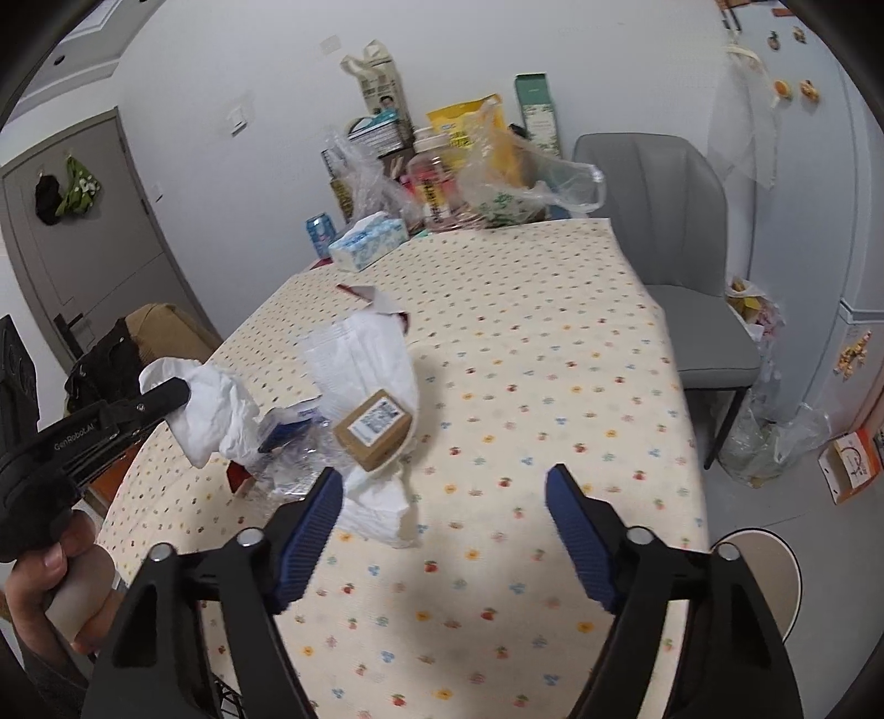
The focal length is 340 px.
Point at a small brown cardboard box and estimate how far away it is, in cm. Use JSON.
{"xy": [375, 428], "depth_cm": 21.5}
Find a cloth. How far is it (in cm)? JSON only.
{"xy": [538, 343], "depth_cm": 31.2}
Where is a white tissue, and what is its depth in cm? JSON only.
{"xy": [219, 415], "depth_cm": 17.5}
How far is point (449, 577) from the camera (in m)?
0.18
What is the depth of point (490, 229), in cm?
56.8
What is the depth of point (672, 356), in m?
0.27
